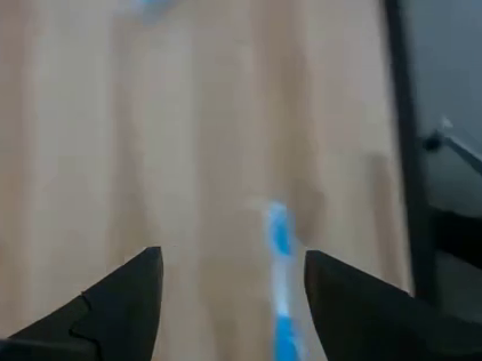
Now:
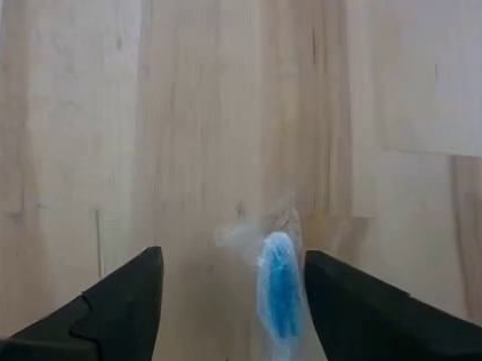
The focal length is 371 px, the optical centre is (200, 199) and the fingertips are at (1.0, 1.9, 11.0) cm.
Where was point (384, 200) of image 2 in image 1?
[334, 183]
